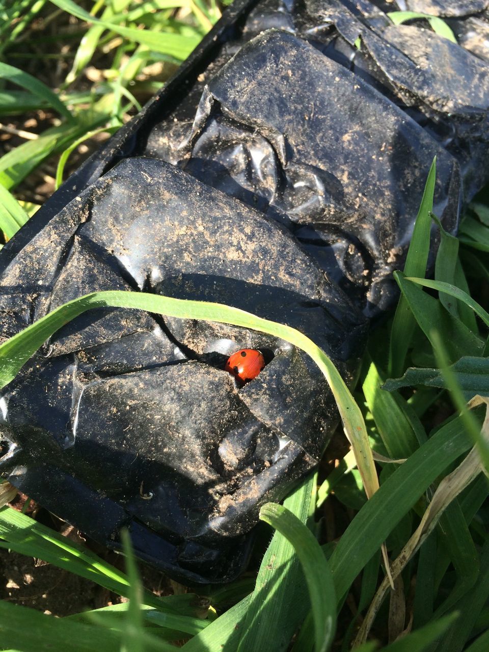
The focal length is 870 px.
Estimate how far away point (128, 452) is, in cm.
16.1
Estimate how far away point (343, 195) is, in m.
0.18
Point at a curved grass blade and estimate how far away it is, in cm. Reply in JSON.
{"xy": [395, 501], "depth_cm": 15.5}
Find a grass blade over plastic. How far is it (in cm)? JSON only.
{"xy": [412, 269], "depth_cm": 17.8}
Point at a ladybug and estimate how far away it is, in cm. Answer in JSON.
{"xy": [245, 363], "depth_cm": 16.0}
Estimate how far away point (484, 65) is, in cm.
18.9
